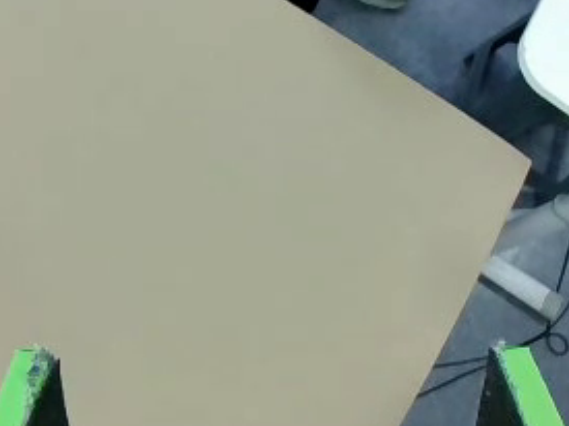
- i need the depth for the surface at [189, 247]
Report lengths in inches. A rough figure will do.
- 27 inches or so.
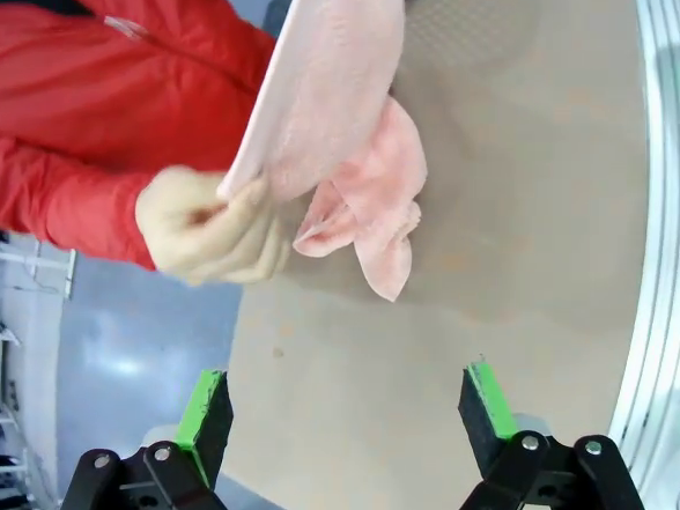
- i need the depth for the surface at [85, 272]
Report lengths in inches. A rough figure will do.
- 105 inches or so.
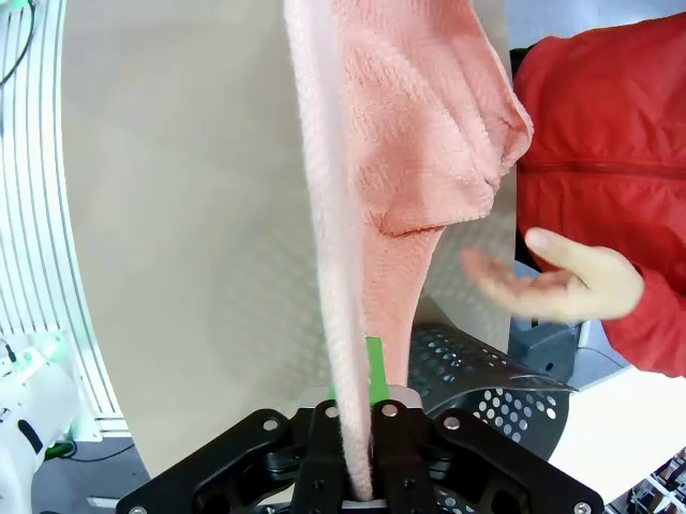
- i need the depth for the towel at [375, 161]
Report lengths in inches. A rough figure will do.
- 16 inches or so.
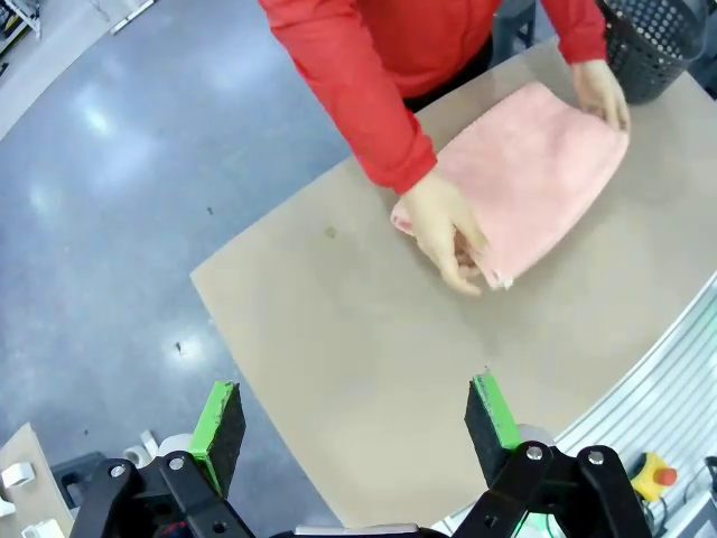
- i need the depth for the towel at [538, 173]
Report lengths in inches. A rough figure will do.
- 24 inches or so.
